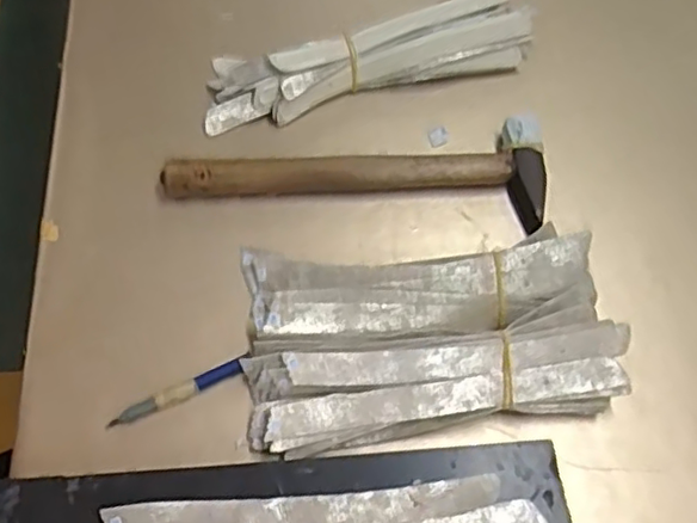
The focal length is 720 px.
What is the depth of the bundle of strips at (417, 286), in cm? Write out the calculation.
Edge pixels: (249, 293), (584, 275)
True span ≈ 20.6 cm
Apparent span = √((584 - 249)² + (293 - 275)²) = 335 px
Depth = focal length × true span / apparent span = 720 × 20.6 / 335 = 44.3 cm
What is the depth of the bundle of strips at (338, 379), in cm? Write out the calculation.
Edge pixels: (246, 429), (630, 338)
True span ≈ 22.9 cm
Apparent span = √((630 - 246)² + (429 - 338)²) = 395 px
Depth = focal length × true span / apparent span = 720 × 22.9 / 395 = 41.7 cm
